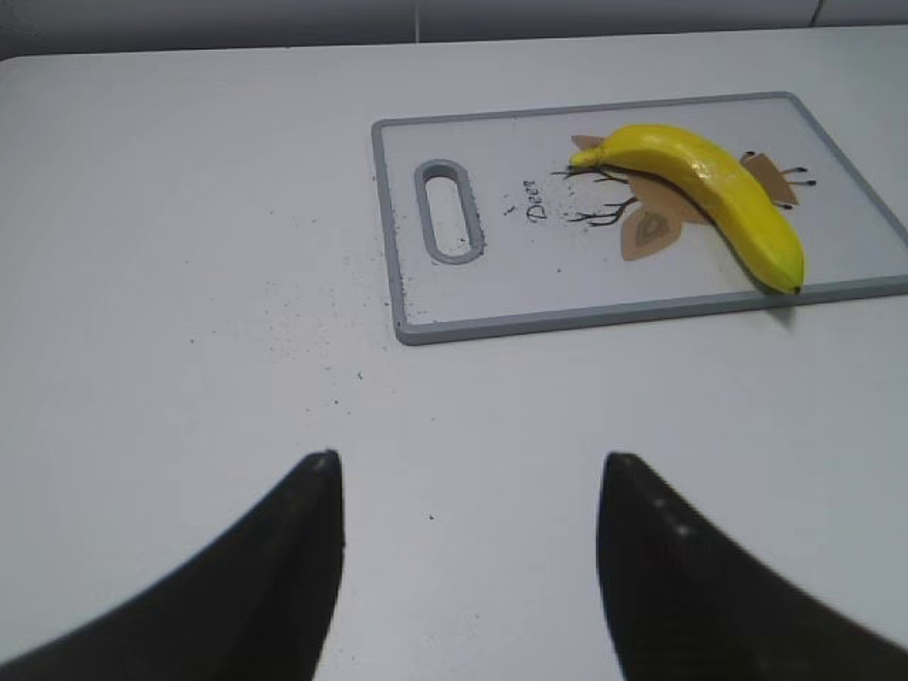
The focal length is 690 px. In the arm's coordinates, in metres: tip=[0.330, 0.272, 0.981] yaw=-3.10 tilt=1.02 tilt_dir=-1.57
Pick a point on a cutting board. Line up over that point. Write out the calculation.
Cutting board: at (470, 307)
Where the gripper would land: below the image
Gap right in the image ≈ 0.021 m
Gap up in the image ≈ 0.230 m
Image right, in the arm's axes = (cos(yaw), sin(yaw)) = (cos(-3.10), sin(-3.10)) = (-0.999, -0.042)
Image up, in the arm's axes = (-sin(yaw), cos(yaw)) = (0.042, -0.999)
Move = gap right × image right + gap up × image up = 0.021 × (-0.999, -0.042) + 0.230 × (0.042, -0.999) = (-0.011, -0.231) m
Target = tip + move = (0.330, 0.272) + (-0.011, -0.231) = (0.319, 0.041) m
Length of the move = √((-0.011)² + (-0.231)²) = 0.231 m
Already lined up (within 0.02 m)? 0.231 ≥ 0.02, so no
